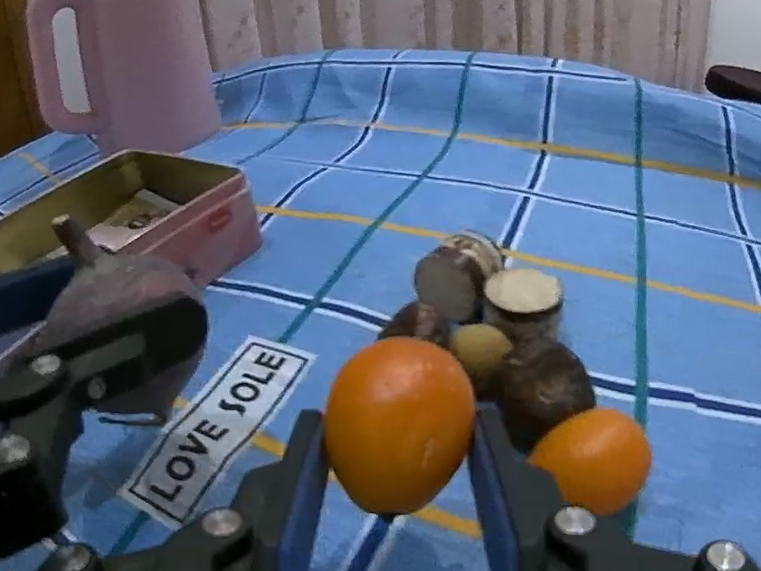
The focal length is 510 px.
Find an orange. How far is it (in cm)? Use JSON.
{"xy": [402, 402], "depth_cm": 10.5}
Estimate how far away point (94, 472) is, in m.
0.17
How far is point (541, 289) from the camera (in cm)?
20.7
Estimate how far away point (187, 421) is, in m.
0.19
